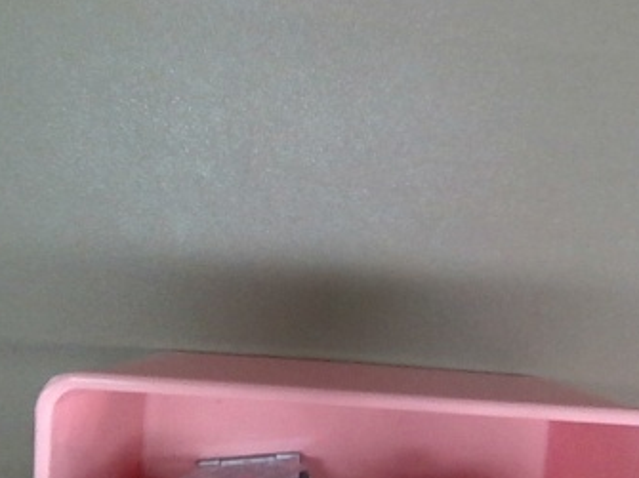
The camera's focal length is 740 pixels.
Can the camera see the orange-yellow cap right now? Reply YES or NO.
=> NO
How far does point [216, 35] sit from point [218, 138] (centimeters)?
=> 3.0 cm
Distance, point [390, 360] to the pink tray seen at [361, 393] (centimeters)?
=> 6.7 cm
